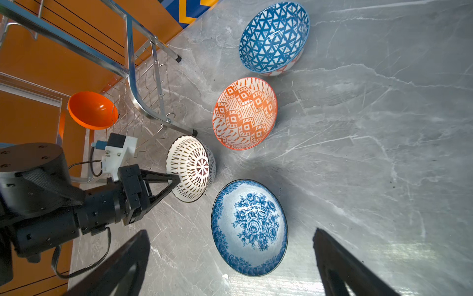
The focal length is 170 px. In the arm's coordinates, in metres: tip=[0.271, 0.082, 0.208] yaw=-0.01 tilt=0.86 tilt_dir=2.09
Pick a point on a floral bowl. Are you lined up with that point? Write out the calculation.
Floral bowl: pixel (248, 218)
Going straight down, the gripper lands at: (293, 205)
Error right in the picture ≈ -0.075 m
Error up in the picture ≈ -0.022 m
Picture right, in the arm's axes = (cos(yaw), sin(yaw)) = (cos(-0.01), sin(-0.01)) = (1.000, -0.010)
Picture up, in the arm's axes = (-sin(yaw), cos(yaw)) = (0.010, 1.000)
Move = error right × picture right + error up × picture up = -0.075 × (1.000, -0.010) + (-0.022) × (0.010, 1.000) = (-0.075, -0.021) m
Goal = tip + move = (0.271, 0.082) + (-0.075, -0.021) = (0.196, 0.061) m
Length of the move = √((-0.075)² + (-0.021)²) = 0.078 m
Lined up (within 0.02 m)? 0.078 ≥ 0.02, so no
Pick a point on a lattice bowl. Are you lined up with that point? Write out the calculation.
Lattice bowl: pixel (189, 159)
Going straight down, the gripper lands at: (293, 205)
Error right in the picture ≈ -0.192 m
Error up in the picture ≈ 0.080 m
Picture right, in the arm's axes = (cos(yaw), sin(yaw)) = (cos(-0.01), sin(-0.01)) = (1.000, -0.010)
Picture up, in the arm's axes = (-sin(yaw), cos(yaw)) = (0.010, 1.000)
Move = error right × picture right + error up × picture up = -0.192 × (1.000, -0.010) + 0.080 × (0.010, 1.000) = (-0.191, 0.082) m
Goal = tip + move = (0.271, 0.082) + (-0.191, 0.082) = (0.080, 0.164) m
Length of the move = √((-0.191)² + 0.082²) = 0.208 m
Lined up (within 0.02 m)? 0.208 ≥ 0.02, so no
